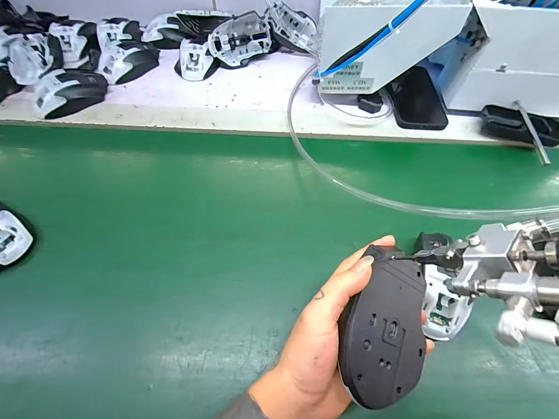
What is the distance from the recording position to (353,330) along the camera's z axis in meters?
0.198

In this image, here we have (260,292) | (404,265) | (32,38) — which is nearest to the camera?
(404,265)

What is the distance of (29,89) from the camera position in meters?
0.464

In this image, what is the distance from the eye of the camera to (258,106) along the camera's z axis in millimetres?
468

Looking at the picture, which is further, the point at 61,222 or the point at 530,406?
the point at 61,222

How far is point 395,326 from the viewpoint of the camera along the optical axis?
0.702ft

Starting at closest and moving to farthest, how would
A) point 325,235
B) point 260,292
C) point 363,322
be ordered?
point 363,322
point 260,292
point 325,235

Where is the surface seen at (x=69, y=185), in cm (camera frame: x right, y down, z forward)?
(-29.2, -3.4, 38.9)

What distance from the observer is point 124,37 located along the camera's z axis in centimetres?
51.8

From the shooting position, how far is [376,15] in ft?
1.137

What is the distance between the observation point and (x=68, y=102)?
1.401 feet

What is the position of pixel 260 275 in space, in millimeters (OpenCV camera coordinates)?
(-22, 76, 322)

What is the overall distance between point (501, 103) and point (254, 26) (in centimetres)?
44.0

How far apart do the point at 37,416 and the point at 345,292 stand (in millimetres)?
320

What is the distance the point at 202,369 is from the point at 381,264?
0.639ft

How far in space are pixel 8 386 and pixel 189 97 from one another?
0.423m

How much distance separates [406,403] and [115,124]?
0.509 meters

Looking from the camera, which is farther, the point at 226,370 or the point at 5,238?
the point at 5,238

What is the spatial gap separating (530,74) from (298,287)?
1.483 ft

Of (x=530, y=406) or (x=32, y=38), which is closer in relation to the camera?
(x=530, y=406)

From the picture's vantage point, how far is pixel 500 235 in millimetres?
161

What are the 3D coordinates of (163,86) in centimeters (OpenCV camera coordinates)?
(-20.2, -21.4, 48.9)

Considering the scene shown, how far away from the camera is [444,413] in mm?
257
